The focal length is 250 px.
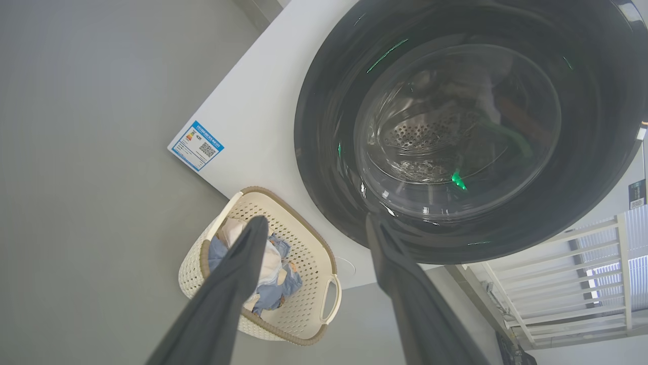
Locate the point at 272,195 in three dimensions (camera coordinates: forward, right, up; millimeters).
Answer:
(494, -99, -36)

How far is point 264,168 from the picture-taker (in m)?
0.464

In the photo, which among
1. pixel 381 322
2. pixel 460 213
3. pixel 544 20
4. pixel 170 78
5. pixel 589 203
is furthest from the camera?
pixel 381 322

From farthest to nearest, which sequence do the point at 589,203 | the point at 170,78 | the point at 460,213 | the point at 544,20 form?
the point at 170,78, the point at 460,213, the point at 589,203, the point at 544,20

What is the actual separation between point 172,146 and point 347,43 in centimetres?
37.6

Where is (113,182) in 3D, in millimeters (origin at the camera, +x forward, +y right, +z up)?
(399, -341, -8)

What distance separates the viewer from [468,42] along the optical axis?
299 mm

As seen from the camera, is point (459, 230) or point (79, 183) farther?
point (459, 230)

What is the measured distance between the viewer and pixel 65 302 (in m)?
0.297

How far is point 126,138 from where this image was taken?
17.44 inches

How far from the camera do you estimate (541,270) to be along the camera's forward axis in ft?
3.427

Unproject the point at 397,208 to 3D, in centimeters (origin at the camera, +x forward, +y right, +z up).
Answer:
(47.8, 14.1, -5.9)

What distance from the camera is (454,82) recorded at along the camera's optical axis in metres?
0.357

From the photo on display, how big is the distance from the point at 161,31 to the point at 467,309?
141.2cm

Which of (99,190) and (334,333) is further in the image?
(334,333)

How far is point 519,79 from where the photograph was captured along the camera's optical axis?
12.71 inches

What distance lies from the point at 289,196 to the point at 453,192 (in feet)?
1.024

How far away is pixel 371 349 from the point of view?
28.86 inches

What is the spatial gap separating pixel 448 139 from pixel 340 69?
0.229 meters

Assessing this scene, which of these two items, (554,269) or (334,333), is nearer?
(334,333)

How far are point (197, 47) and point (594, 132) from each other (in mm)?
834

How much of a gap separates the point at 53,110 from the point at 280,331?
1.605ft

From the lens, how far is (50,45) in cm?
39.5
